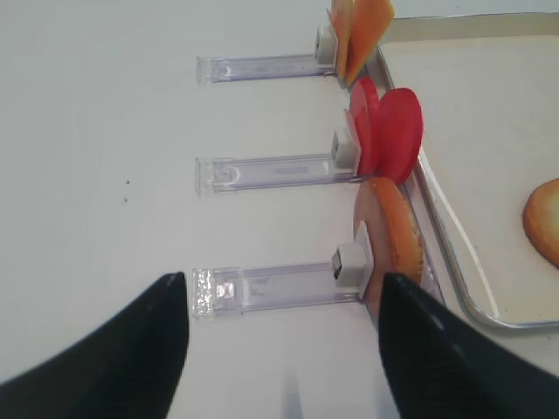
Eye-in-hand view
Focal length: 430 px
Q1. Determine whether the white table at 105,131 is positioned at a distance of less than 0.7 meters from the camera.
A1. Yes

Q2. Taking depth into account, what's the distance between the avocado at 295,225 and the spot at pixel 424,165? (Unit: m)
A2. I can't tell, because I don't see any avocado.

